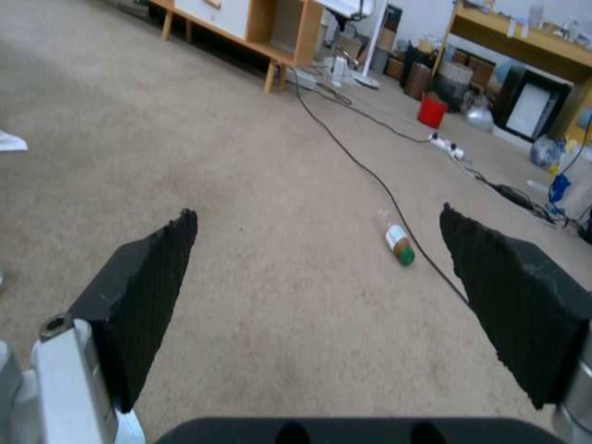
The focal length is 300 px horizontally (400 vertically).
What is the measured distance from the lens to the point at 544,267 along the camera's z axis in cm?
8.5

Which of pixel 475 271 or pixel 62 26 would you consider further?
pixel 62 26

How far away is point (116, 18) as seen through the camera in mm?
1753

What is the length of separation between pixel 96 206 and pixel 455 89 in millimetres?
3326

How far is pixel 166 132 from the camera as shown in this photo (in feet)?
3.111

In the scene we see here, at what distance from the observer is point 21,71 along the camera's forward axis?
0.941 meters

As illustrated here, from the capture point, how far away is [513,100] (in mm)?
2953

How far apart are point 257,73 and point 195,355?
62.93 inches

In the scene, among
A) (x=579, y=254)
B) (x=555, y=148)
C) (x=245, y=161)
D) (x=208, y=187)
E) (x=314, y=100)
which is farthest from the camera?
(x=555, y=148)

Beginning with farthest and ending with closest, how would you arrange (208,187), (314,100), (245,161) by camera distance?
1. (314,100)
2. (245,161)
3. (208,187)

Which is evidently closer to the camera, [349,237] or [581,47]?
[349,237]

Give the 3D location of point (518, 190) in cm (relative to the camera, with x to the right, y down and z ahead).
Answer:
(129.6, -12.7, 172.2)

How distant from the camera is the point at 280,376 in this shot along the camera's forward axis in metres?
0.482

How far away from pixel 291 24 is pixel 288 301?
4.646 ft

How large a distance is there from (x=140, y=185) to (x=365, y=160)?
36.07 inches

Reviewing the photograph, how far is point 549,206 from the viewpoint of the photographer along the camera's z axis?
1610 millimetres

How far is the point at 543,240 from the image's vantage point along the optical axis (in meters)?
1.286

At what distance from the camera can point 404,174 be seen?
4.393ft

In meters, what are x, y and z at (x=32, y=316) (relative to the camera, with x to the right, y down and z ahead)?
(-0.381, 0.105, 0.428)

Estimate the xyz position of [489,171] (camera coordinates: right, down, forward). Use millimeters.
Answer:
(1222, -232, 1876)

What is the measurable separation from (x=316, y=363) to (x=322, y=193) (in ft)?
1.703

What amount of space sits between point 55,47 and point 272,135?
89.0 centimetres

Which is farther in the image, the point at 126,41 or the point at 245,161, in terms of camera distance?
the point at 126,41
